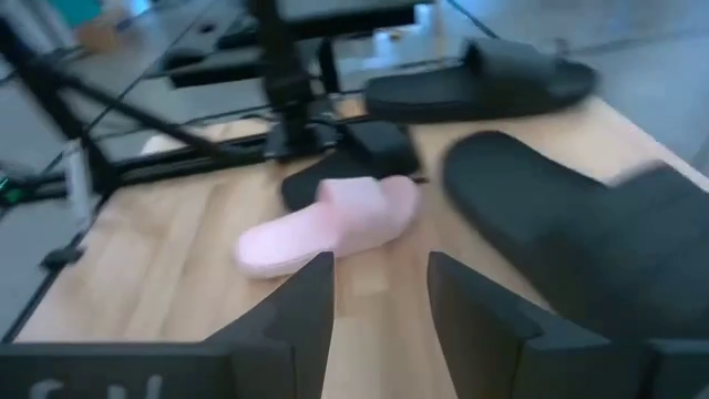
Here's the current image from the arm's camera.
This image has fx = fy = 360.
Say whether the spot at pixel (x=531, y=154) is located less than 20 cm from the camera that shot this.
Nope.

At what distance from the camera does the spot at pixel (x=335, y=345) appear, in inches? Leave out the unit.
15

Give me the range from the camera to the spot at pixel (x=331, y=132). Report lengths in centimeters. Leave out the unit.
64

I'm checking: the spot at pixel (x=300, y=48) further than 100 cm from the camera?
Nope.

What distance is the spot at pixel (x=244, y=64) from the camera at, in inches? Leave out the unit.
36

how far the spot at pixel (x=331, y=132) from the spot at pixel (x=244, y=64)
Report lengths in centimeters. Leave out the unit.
44

